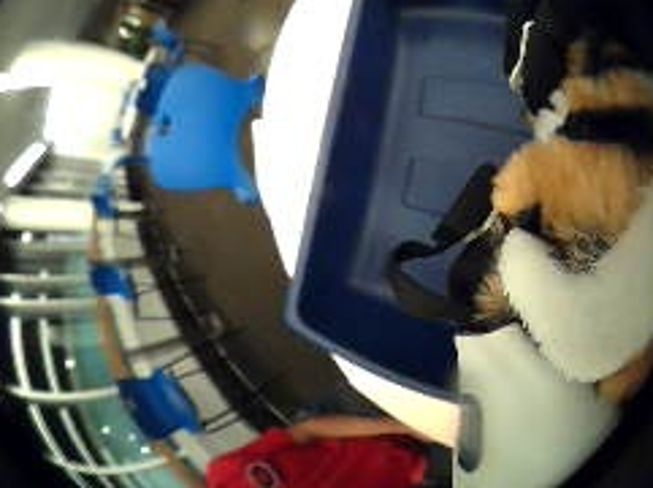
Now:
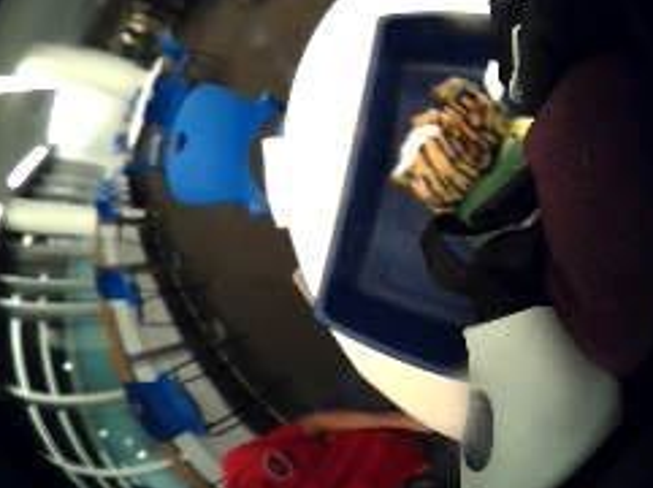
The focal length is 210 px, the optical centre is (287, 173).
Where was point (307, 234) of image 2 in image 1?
[285, 218]
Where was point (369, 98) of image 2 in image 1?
[357, 31]
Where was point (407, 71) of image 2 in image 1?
[405, 19]
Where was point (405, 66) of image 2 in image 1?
[401, 13]
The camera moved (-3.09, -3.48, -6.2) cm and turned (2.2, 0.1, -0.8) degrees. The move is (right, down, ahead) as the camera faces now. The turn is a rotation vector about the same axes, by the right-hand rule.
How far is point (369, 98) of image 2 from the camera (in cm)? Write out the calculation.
Same point in image 1: (357, 31)
Lens distortion: too large to triangulate
Estimated depth ≈ 22.9 cm
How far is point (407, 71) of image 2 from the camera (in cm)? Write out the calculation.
Same point in image 1: (405, 19)
Lens distortion: too large to triangulate
Estimated depth ≈ 28.9 cm
